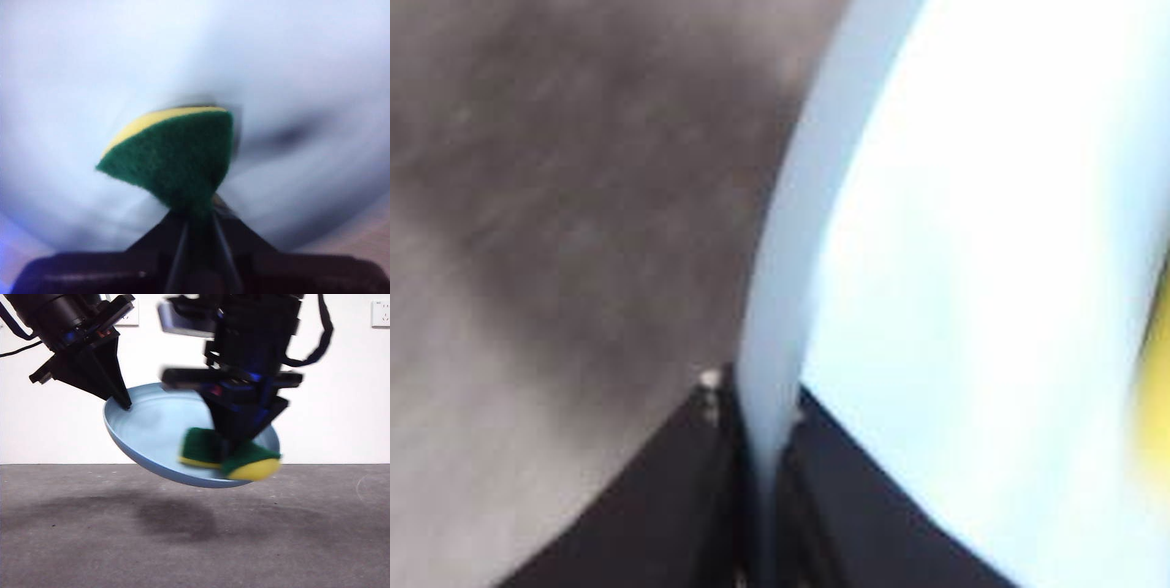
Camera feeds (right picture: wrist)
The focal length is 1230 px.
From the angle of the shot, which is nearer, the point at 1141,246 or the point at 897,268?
the point at 897,268

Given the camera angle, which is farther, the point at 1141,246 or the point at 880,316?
the point at 1141,246

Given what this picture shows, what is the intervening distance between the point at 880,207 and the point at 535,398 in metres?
0.136

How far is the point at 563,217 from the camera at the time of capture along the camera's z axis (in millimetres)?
270

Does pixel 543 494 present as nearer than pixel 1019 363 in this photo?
No

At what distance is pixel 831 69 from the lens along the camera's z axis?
0.117 metres

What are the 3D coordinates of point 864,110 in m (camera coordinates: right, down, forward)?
(0.007, -0.016, 0.108)

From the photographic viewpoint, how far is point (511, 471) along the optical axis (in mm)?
257

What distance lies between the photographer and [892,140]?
0.467 ft

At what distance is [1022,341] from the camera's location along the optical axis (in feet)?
0.569

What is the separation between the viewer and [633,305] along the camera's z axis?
27.3cm

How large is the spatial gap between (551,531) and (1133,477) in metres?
0.120

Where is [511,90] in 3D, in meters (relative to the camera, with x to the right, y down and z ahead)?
(-0.059, -0.045, 0.268)

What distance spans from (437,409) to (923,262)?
0.442ft

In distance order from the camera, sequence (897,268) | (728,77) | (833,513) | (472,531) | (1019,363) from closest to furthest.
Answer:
(833,513)
(897,268)
(1019,363)
(472,531)
(728,77)

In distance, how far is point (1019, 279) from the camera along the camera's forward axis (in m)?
0.169

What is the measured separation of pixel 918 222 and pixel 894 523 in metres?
0.059

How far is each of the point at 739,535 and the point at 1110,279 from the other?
3.39 inches

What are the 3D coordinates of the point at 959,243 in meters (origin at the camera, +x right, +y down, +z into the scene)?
(0.023, -0.006, 0.158)

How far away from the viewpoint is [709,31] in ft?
0.946

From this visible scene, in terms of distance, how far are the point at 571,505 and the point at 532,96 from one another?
88 millimetres

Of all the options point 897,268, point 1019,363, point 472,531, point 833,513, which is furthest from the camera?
point 472,531

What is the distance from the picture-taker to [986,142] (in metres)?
0.156
